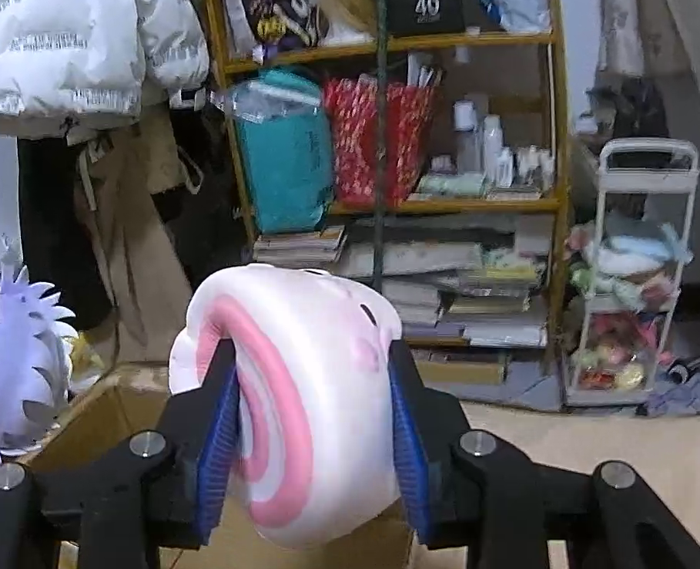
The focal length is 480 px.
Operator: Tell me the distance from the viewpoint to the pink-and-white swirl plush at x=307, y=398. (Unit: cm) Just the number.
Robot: 9.6
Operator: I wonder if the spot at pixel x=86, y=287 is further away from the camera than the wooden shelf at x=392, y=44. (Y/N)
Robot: Y.
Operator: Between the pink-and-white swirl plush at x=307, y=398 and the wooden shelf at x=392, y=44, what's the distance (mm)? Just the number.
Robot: 840
